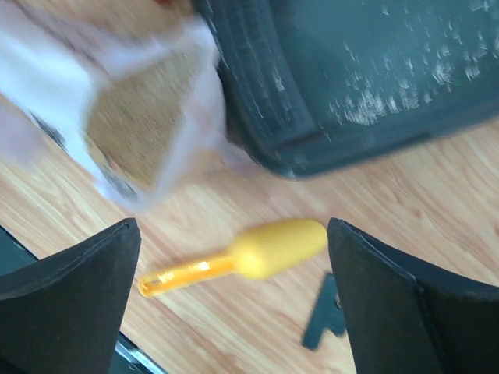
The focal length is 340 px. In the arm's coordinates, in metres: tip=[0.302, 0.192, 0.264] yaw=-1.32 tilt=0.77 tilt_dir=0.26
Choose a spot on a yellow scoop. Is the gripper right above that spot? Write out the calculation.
Yellow scoop: at (277, 245)
Where the gripper would land: (233, 177)
Error right in the image ≈ 0.049 m
Error up in the image ≈ -0.075 m
Image right, in the arm's axes = (cos(yaw), sin(yaw)) = (cos(-1.32), sin(-1.32)) = (0.248, -0.969)
Image up, in the arm's axes = (-sin(yaw), cos(yaw)) = (0.969, 0.248)
Move = error right × image right + error up × image up = 0.049 × (0.248, -0.969) + (-0.075) × (0.969, 0.248) = (-0.061, -0.066) m
New position = tip + move = (0.302, 0.192) + (-0.061, -0.066) = (0.241, 0.126) m
Length of the move = √((-0.061)² + (-0.066)²) = 0.090 m
Lined up (within 0.02 m)? 0.090 ≥ 0.02, so no
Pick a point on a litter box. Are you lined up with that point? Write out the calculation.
Litter box: at (359, 77)
Where the gripper would land: (233, 177)
Error right in the image ≈ 0.145 m
Error up in the image ≈ 0.114 m
Image right, in the arm's axes = (cos(yaw), sin(yaw)) = (cos(-1.32), sin(-1.32)) = (0.248, -0.969)
Image up, in the arm's axes = (-sin(yaw), cos(yaw)) = (0.969, 0.248)
Move = error right × image right + error up × image up = 0.145 × (0.248, -0.969) + 0.114 × (0.969, 0.248) = (0.146, -0.112) m
New position = tip + move = (0.302, 0.192) + (0.146, -0.112) = (0.448, 0.080) m
Length of the move = √(0.146² + (-0.112)²) = 0.184 m
Lined up (within 0.02 m)? 0.184 ≥ 0.02, so no
